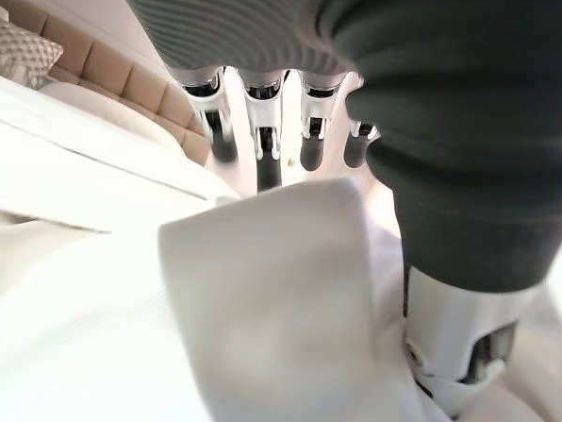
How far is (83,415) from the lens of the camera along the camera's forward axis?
105mm

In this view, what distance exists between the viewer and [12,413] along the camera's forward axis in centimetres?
10.0

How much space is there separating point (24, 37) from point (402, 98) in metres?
1.40

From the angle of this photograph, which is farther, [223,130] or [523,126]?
[223,130]

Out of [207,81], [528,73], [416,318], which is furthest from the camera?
[207,81]

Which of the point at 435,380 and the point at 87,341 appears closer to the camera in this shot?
the point at 435,380

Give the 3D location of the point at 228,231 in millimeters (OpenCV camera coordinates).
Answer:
(-19, 8, 105)

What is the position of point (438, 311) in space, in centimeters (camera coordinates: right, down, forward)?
(3.8, 2.4, 7.0)

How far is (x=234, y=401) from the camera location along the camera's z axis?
3.47 inches

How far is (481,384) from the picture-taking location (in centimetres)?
7.6

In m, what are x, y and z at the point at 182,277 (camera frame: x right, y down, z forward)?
(-0.035, 0.023, 0.103)

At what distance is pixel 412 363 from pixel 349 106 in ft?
0.24

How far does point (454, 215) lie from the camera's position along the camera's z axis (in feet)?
0.18

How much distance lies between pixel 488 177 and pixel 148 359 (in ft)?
0.41

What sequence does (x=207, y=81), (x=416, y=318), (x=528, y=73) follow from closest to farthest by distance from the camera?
(x=528, y=73), (x=416, y=318), (x=207, y=81)

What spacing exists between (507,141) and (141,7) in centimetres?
9.7

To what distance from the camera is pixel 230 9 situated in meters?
0.08

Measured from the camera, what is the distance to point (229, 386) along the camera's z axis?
0.09m

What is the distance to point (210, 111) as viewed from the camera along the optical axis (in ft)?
0.47

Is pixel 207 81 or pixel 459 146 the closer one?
pixel 459 146

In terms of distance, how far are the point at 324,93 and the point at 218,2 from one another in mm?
74

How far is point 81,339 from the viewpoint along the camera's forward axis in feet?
0.40

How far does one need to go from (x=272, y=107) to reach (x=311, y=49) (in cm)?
6.5
